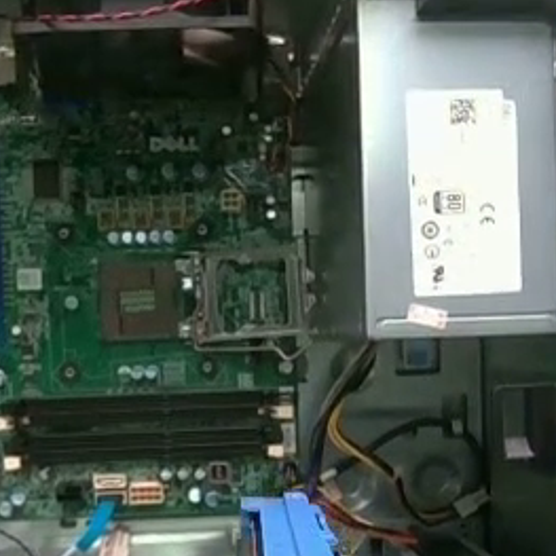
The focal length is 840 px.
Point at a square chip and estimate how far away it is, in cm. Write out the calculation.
Pixel: (140, 292)
Edges: (100, 301), (178, 301)
Size in the image = 178 − 100 = 78 px
True size ≈ 4.2 cm
Distance = focal length × true size ÷ size in the image = 840 × 4.2 ÷ 78 = 45.2 cm
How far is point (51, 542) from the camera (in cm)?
46.0
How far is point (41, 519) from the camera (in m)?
0.459
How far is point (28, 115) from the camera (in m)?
0.444
